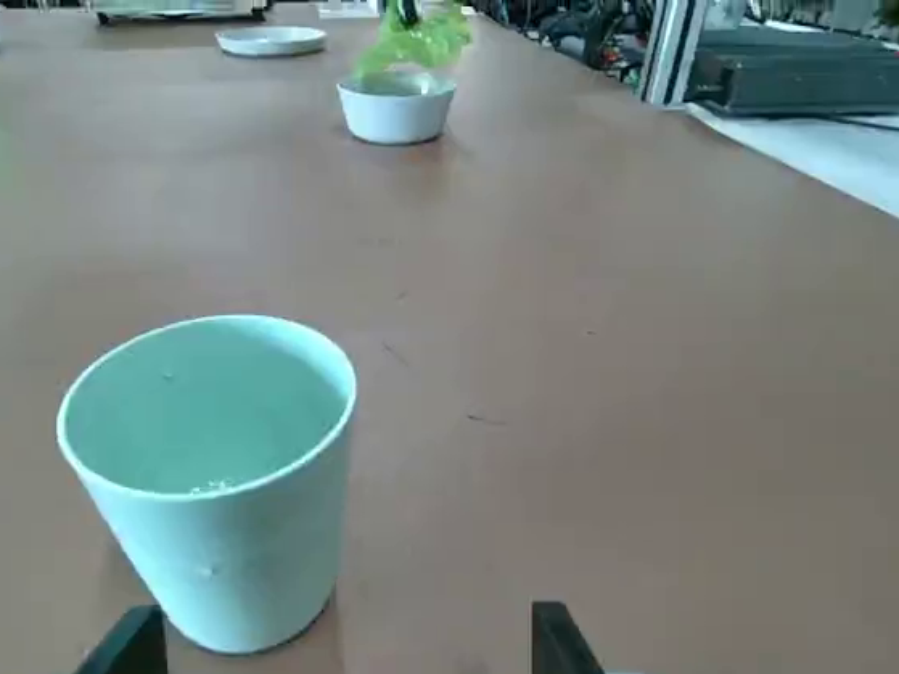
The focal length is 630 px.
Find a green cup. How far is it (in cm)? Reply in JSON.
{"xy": [209, 499], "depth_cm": 13.5}
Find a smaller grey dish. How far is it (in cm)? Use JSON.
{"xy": [399, 113], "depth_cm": 58.8}
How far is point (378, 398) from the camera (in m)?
0.294
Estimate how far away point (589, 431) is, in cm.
27.6
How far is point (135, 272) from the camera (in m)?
0.396
